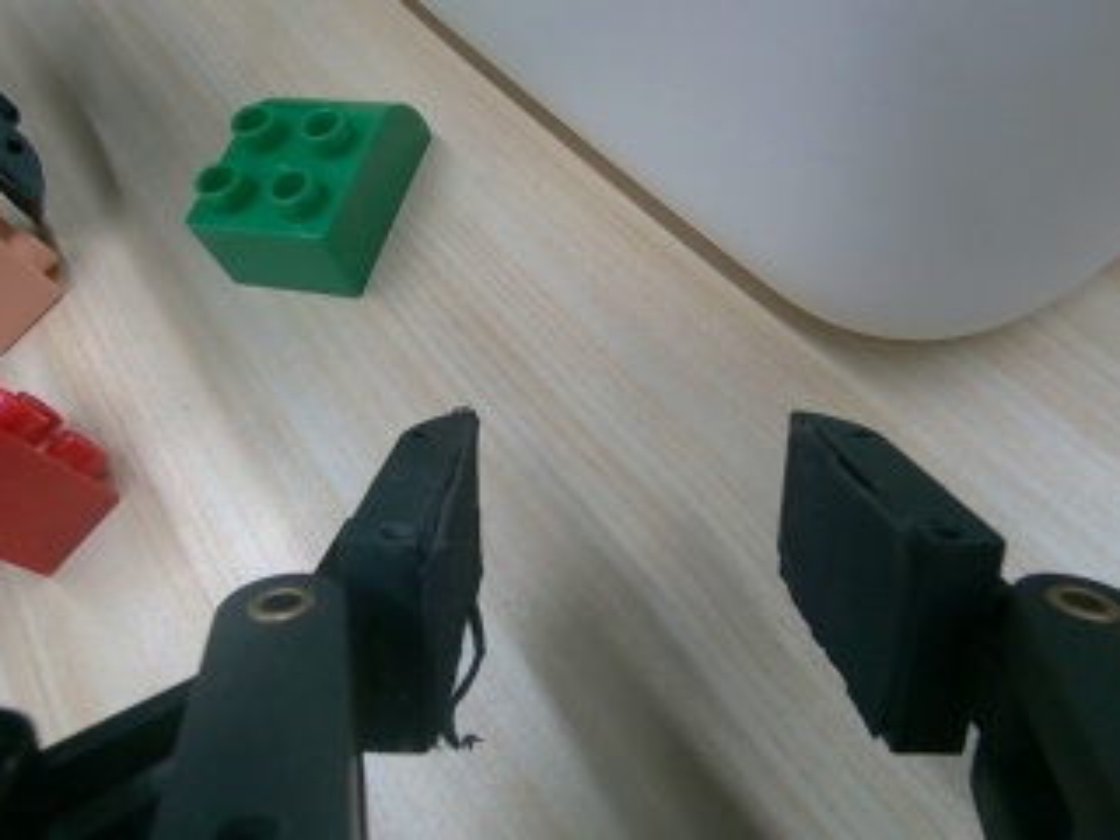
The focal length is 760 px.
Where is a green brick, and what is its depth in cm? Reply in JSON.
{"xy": [302, 190], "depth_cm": 15.0}
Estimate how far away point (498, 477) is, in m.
0.134
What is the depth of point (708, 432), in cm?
13.2
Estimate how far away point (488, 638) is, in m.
0.122
